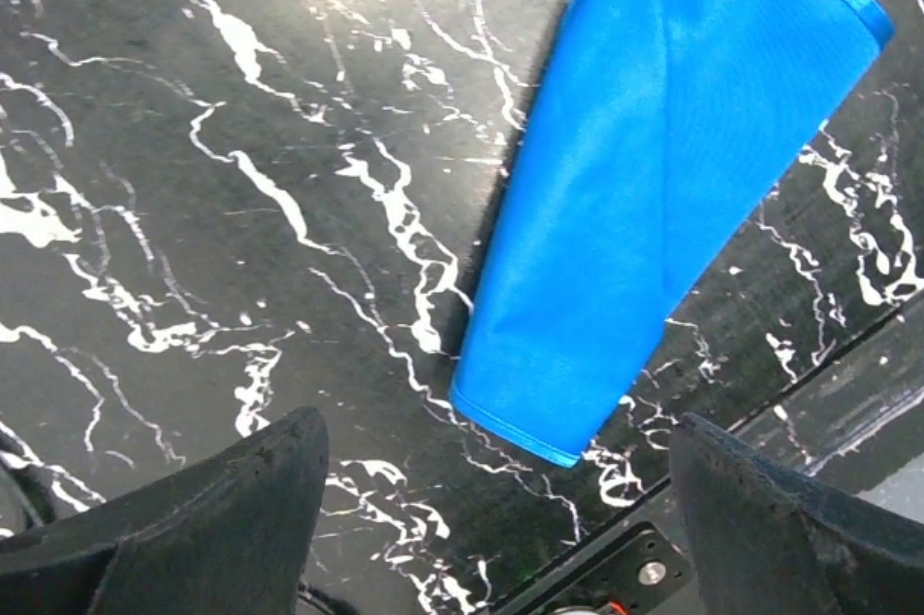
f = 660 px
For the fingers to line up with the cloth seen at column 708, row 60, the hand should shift nine centimetres right.
